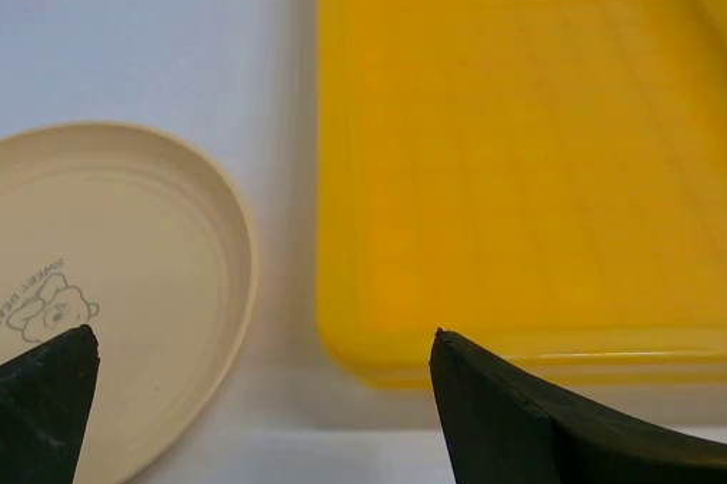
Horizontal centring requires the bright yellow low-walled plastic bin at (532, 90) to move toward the left.
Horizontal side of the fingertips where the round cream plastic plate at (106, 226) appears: left
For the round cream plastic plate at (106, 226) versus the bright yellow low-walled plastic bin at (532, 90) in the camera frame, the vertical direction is down.
